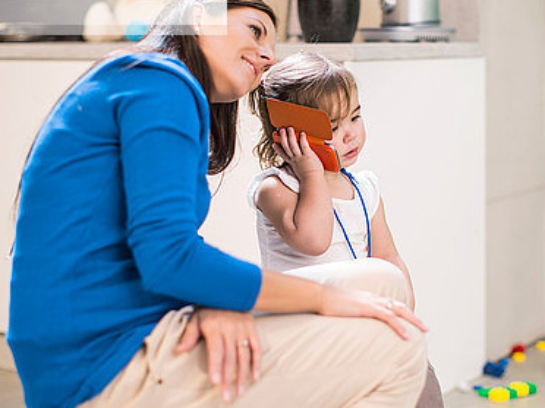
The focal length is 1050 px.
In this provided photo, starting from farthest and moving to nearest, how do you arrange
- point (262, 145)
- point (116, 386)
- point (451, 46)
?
1. point (451, 46)
2. point (262, 145)
3. point (116, 386)

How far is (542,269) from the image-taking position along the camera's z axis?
344 centimetres

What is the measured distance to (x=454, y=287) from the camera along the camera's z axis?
289 cm

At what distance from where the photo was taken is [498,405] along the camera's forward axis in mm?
2771

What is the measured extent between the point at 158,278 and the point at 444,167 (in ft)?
5.33

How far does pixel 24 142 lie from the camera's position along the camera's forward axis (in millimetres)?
3057

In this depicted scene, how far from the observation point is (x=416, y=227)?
2.68 meters

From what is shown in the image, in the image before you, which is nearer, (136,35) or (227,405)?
(227,405)

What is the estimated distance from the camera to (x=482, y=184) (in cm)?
303

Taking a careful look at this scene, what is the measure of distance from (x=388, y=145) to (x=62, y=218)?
133 centimetres

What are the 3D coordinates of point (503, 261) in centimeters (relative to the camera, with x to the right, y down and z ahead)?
(71, 17, 318)

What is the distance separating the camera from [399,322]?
1.44 m

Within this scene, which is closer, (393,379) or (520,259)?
(393,379)

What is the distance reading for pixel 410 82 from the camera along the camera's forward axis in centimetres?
264

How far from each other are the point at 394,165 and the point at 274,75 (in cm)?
64

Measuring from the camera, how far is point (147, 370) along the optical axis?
1.38 meters

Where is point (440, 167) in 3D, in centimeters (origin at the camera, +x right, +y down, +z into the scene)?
(45, -10, 279)

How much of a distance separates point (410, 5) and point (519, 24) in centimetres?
49

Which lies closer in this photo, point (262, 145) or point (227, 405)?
point (227, 405)

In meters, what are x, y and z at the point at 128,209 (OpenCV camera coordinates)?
(-0.18, 0.01, 1.31)

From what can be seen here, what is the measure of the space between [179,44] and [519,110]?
195 cm

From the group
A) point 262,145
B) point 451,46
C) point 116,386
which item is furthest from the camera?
point 451,46

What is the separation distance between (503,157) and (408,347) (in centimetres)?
183
